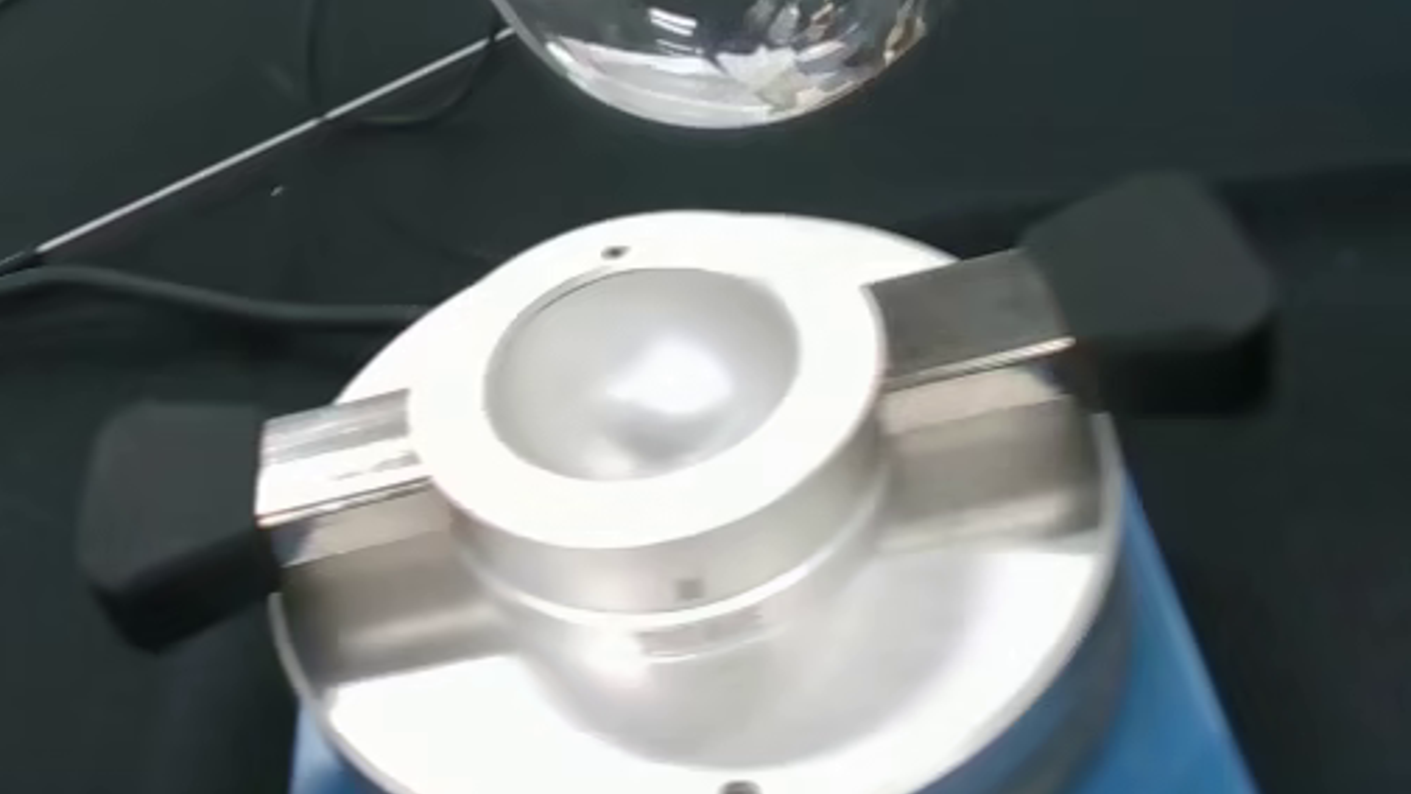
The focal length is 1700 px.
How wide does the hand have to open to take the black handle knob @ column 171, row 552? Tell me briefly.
The black handle knob @ column 171, row 552 is approximately 0.028 m in width.
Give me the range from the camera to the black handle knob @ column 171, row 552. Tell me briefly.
Looking through the camera, the black handle knob @ column 171, row 552 is about 0.273 m away.
